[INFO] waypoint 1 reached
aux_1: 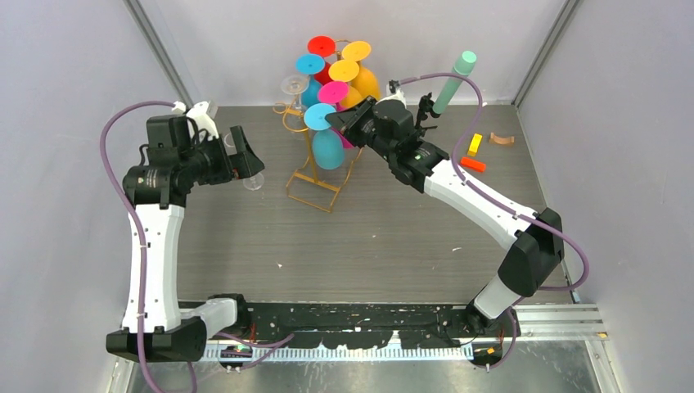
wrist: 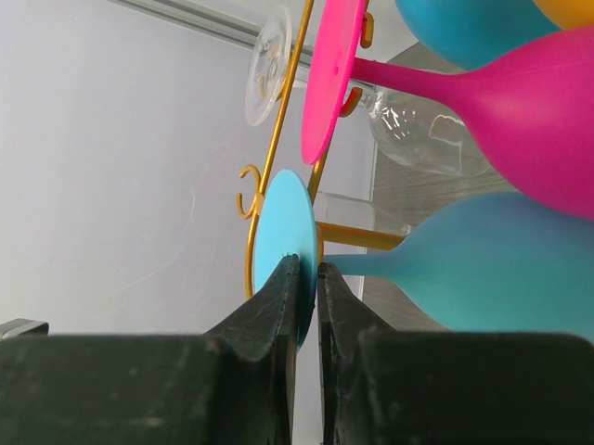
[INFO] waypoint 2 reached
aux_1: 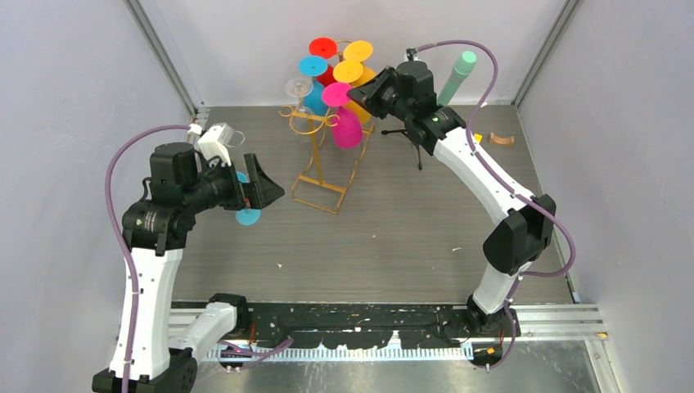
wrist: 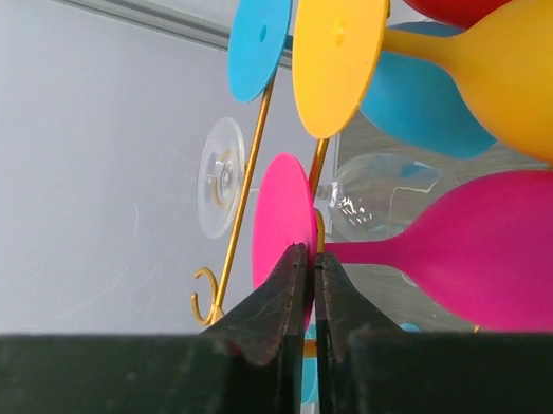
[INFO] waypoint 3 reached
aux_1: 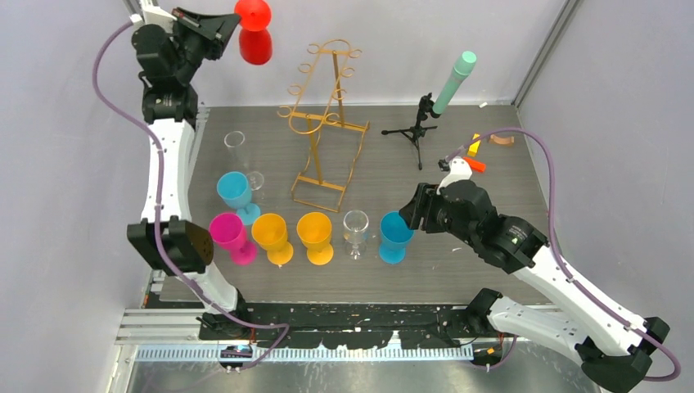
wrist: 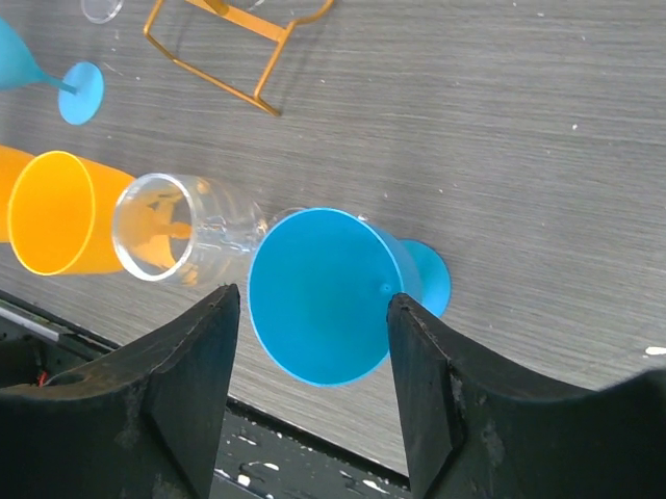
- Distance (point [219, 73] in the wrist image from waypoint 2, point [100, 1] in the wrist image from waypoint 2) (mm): 195
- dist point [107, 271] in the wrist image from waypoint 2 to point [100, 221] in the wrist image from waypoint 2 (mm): 74
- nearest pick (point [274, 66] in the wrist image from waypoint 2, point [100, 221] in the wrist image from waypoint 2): point [274, 66] in the wrist image from waypoint 2
